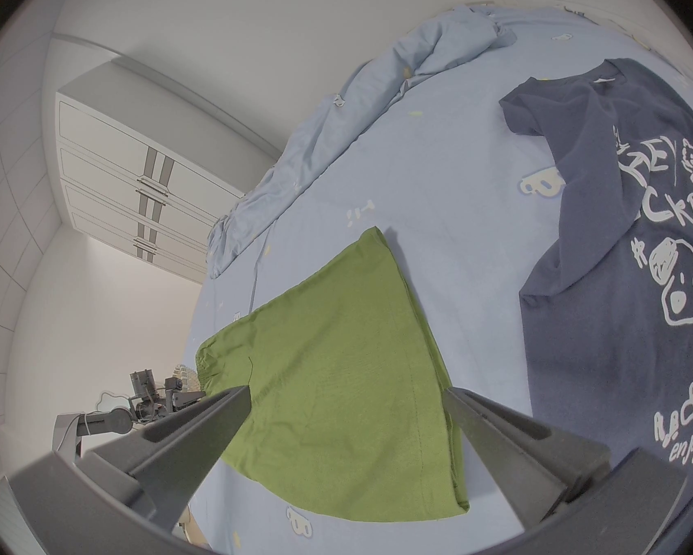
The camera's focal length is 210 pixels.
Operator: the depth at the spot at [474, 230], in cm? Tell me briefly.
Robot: The camera is 16.9 cm from the spot at [474, 230].
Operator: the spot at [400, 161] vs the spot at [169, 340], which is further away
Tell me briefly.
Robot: The spot at [169, 340] is further away.
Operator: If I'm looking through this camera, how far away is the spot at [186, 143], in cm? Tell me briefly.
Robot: It's roughly 90.8 cm from the lens.
